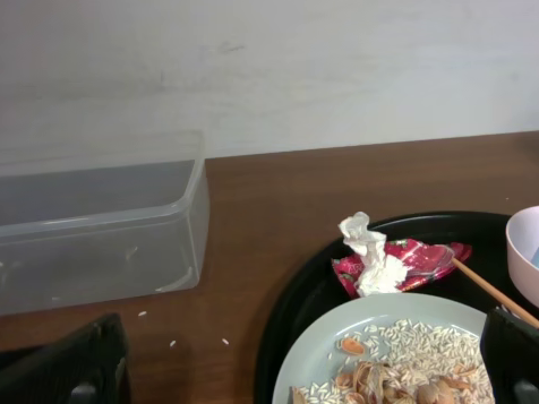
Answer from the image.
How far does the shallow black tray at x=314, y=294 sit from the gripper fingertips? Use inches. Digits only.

9.5

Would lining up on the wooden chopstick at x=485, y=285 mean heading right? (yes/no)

yes

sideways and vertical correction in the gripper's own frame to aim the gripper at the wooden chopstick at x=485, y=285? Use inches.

5.8 right, 4.9 down

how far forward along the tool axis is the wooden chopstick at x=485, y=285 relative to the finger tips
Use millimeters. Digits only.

172

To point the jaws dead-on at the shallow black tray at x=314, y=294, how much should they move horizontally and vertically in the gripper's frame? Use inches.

0.3 right, 5.9 down

